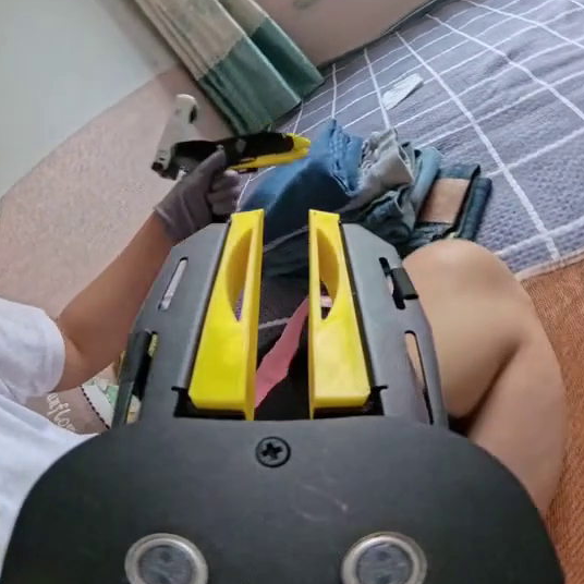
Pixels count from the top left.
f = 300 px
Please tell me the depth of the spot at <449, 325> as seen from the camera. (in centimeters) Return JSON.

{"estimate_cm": 20.1}

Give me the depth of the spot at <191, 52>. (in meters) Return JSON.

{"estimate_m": 1.187}

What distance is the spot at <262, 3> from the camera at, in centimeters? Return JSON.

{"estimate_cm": 110.2}

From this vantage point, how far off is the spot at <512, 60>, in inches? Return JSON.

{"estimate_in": 19.7}

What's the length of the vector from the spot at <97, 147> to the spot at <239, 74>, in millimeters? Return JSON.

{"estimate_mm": 826}

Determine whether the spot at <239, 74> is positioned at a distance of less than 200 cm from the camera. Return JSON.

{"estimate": true}

